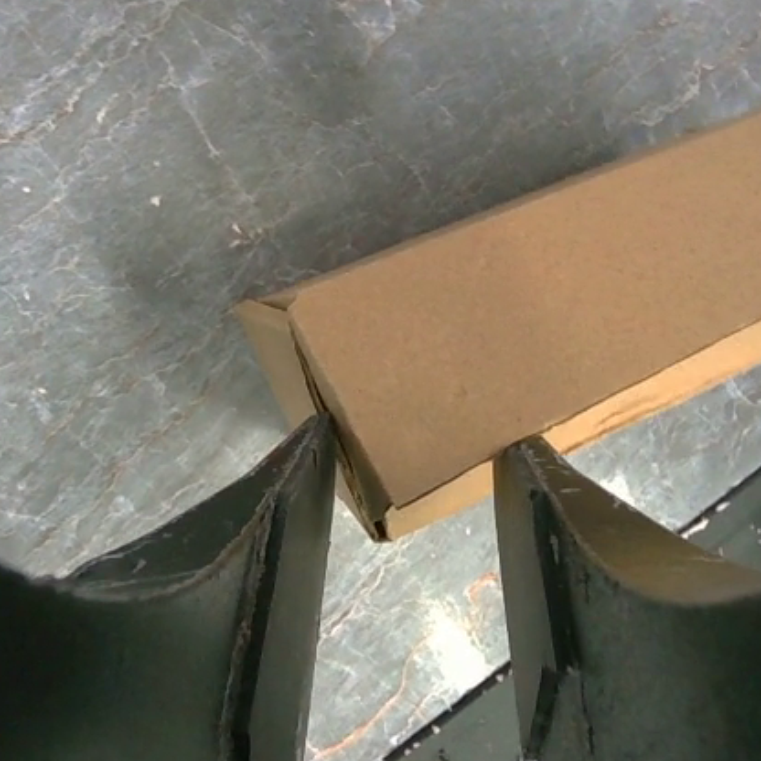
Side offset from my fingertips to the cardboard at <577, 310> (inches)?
1.4 in right
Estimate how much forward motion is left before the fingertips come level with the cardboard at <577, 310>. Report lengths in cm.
2.2 cm
